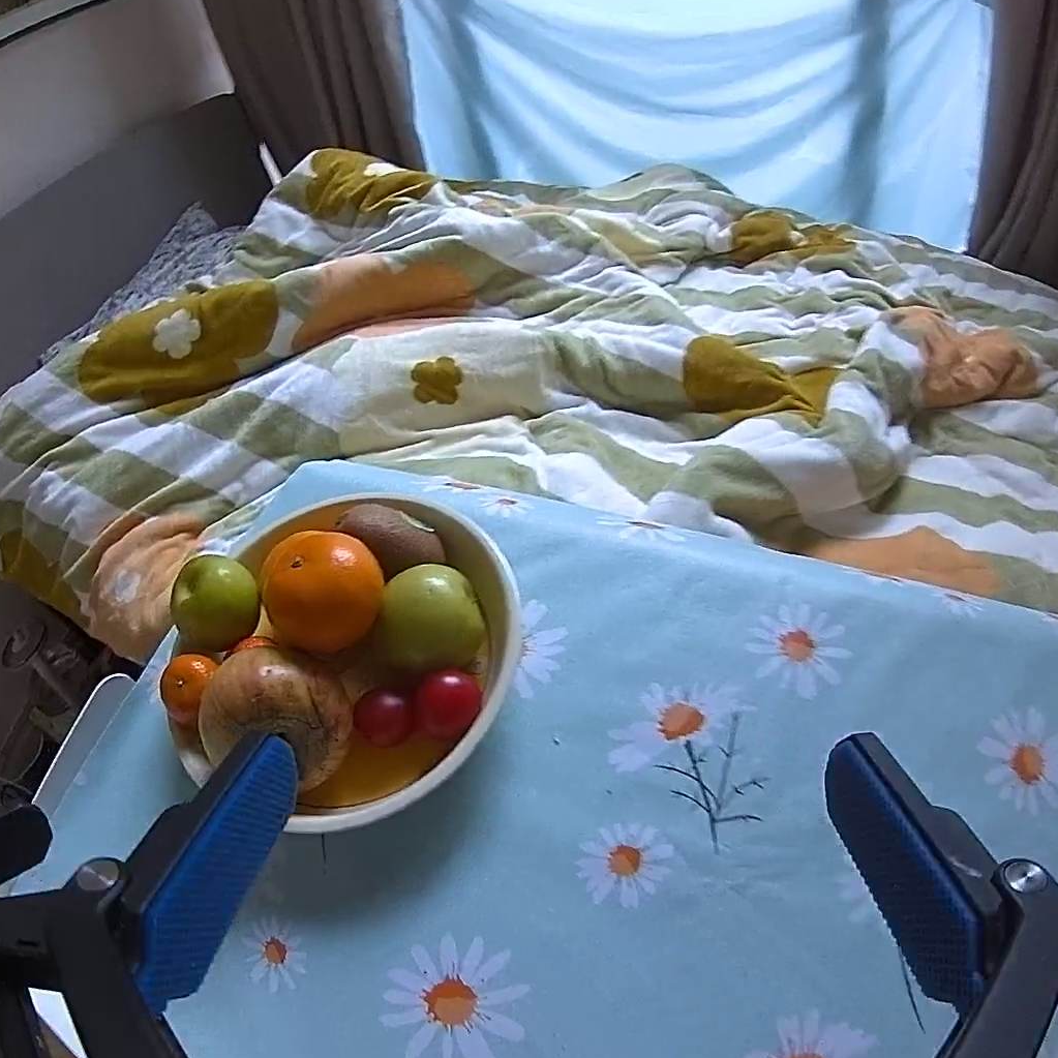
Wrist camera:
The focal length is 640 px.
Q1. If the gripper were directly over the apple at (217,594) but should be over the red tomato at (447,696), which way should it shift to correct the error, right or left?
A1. right

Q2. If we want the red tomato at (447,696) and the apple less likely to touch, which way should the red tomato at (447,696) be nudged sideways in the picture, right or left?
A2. right

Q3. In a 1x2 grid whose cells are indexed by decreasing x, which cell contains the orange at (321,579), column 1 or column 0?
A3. column 1

